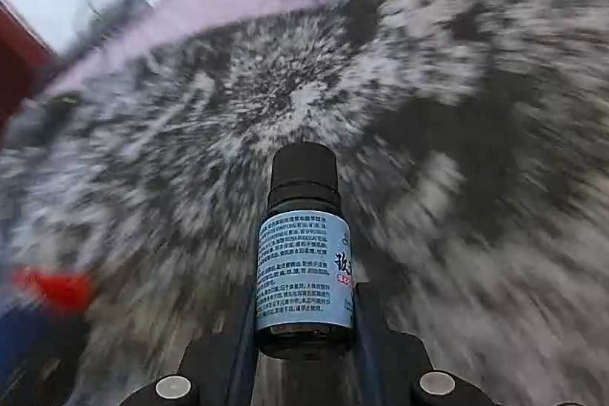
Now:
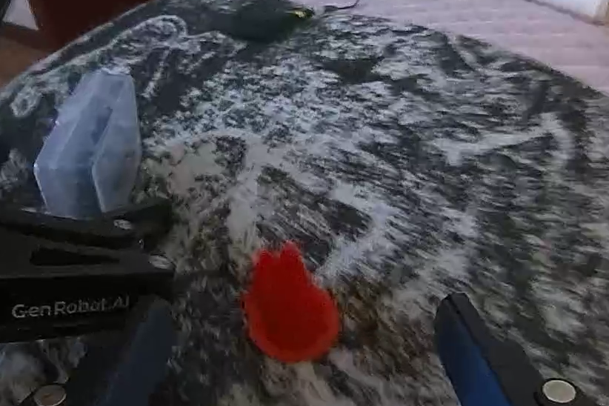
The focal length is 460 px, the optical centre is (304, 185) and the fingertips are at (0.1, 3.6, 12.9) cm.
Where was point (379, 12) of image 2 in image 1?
[117, 59]
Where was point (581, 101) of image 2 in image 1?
[230, 39]
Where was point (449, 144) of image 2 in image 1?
[131, 147]
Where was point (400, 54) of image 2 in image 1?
[115, 94]
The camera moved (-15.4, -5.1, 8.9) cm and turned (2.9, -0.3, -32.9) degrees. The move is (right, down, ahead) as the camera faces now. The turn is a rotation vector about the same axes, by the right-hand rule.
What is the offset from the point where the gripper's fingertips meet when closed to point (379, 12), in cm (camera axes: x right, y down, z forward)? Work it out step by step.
In image 1: (117, 59)
Lens distortion: too large to triangulate
Estimated depth ≈ 32.3 cm
Right of the camera ≈ 5.6 cm
Down from the camera ≈ -12.9 cm
From the fingertips = (right, down, depth) - fingertips = (5.6, -12.9, 32.3) - (0.1, 3.6, 12.9) = (5.5, -16.5, 19.4) cm
Would the fingertips close on that exact spot? no
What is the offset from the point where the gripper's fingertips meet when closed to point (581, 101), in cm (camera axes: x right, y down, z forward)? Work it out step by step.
In image 1: (230, 39)
Lens distortion: too large to triangulate
Estimated depth ≈ 23.2 cm
Right of the camera ≈ 16.3 cm
Down from the camera ≈ -4.9 cm
From the fingertips = (right, down, depth) - fingertips = (16.3, -4.9, 23.2) - (0.1, 3.6, 12.9) = (16.2, -8.5, 10.3) cm
Would the fingertips close on that exact spot? no
